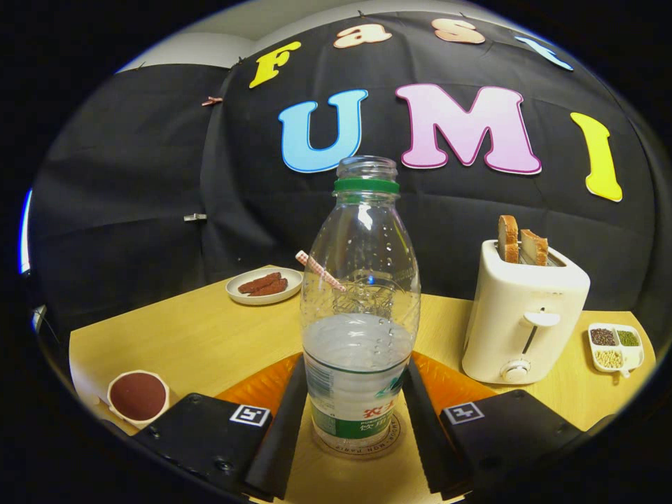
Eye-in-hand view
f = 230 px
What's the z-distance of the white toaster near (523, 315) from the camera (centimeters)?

About 13.5 centimeters.

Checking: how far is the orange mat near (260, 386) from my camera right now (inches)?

About 3.6 inches.

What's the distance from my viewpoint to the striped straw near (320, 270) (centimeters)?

About 9.8 centimeters.

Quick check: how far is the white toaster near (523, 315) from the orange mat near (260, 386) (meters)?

About 0.198 meters.

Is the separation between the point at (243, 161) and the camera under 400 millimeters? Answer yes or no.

No.

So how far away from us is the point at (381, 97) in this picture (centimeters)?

About 47.9 centimeters.

